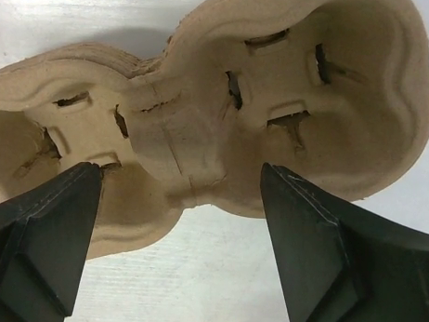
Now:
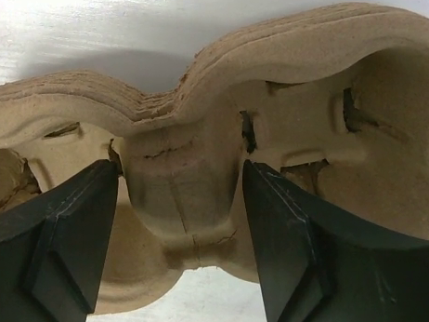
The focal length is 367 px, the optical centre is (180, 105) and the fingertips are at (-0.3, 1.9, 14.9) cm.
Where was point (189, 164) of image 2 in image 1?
[178, 112]
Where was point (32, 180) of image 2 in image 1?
[53, 146]
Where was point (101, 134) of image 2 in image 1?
[107, 101]
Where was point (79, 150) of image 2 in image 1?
[90, 116]
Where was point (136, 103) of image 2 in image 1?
[133, 65]
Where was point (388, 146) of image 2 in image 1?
[355, 91]
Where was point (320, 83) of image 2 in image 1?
[292, 41]
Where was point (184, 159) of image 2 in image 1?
[173, 109]
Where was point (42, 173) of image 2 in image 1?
[60, 139]
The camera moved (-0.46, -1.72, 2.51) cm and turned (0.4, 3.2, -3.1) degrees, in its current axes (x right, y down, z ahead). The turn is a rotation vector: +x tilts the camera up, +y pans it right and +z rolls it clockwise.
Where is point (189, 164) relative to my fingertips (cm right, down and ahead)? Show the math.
In image 1: (178, 112)
Lens distortion: small
Corrected for the turn = (178, 112) rotated by (-0.4, -3.2, 3.1) degrees = (157, 114)
Shift in y = 114 − 164 = -50 px
Pixels from centre = 114 − 105 = 9 px
Depth = (focal length × move down − pixels from centre × move ahead) / shift = (367 × (-1.72) − 9 × 2.51) / (-50) = (-631.24 − 22.59) / (-50) = -653.83 / (-50) = 13.1 cm
Right of the camera = (x − centre x) × depth / focal length = (189 − 180) × 13.1 / 367 = 0.3 cm
Down from the camera = (y − centre y) × depth / focal length = (164 − 105) × 13.1 / 367 = 2.1 cm
From the fingertips = (right, down, depth) − fingertips = (0.3, 2.1, 13.1) − (-0.3, 1.9, 14.9) = (0.6, 0.2, -1.8) cm
Between the fingers? maybe
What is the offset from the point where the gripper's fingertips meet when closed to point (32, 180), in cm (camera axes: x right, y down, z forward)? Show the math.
In image 1: (53, 146)
Lens distortion: small
Corrected for the turn = (53, 146) rotated by (-0.4, -3.2, 3.1) degrees = (27, 142)
Shift in y = 142 − 180 = -38 px
Pixels from centre = 142 − 105 = 37 px
Depth = (focal length × move down − pixels from centre × move ahead) / shift = (367 × (-1.72) − 37 × 2.51) / (-38) = (-631.24 − 92.87) / (-38) = -724.11 / (-38) = 19.1 cm
Right of the camera = (x − centre x) × depth / focal length = (32 − 180) × 19.1 / 367 = -7.7 cm
Down from the camera = (y − centre y) × depth / focal length = (180 − 105) × 19.1 / 367 = 3.9 cm
From the fingertips = (right, down, depth) − fingertips = (-7.7, 3.9, 19.1) − (-0.3, 1.9, 14.9) = (-7.4, 2.0, 4.2) cm
Between the fingers? no
